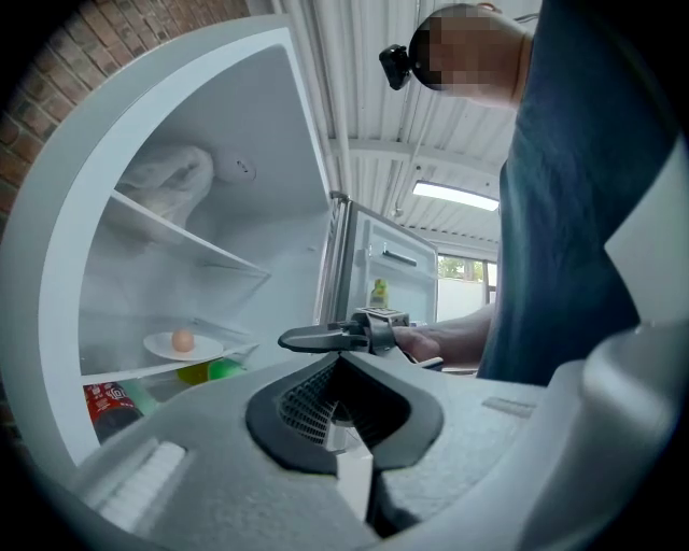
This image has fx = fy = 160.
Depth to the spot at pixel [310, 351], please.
Somewhere near 183mm.

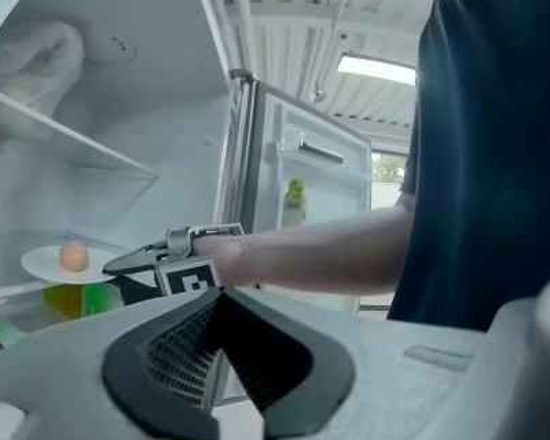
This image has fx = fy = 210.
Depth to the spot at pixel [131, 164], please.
Somewhere near 313mm.

